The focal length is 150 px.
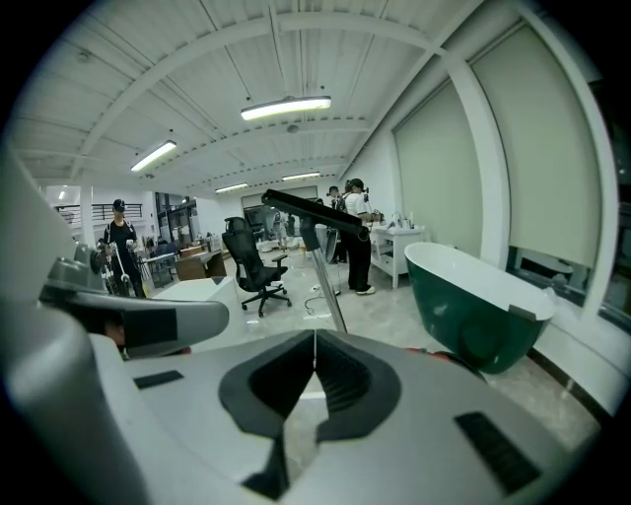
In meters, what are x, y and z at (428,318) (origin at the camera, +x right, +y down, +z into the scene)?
(0.914, 0.523, 1.000)

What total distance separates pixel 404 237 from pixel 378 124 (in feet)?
7.73

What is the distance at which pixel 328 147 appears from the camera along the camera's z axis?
3.40 m

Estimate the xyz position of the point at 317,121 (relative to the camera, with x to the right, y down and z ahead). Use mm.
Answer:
(24, -2439, 2215)

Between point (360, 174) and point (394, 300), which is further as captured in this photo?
point (360, 174)

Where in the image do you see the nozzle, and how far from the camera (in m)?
(310,213), 0.362 m

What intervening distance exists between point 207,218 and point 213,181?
1.30 metres

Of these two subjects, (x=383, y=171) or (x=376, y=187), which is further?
(x=376, y=187)

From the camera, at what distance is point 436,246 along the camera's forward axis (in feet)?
4.21

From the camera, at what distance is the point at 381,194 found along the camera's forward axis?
110.36 inches

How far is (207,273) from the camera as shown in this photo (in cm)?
232.8

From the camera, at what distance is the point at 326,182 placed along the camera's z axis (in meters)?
4.66

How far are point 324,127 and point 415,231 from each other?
2.38 metres

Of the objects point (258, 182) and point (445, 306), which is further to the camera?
point (258, 182)

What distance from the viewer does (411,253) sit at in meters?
1.21

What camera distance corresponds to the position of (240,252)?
1490 millimetres

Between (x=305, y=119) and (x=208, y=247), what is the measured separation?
2.81 m

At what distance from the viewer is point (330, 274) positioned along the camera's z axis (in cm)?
265.1
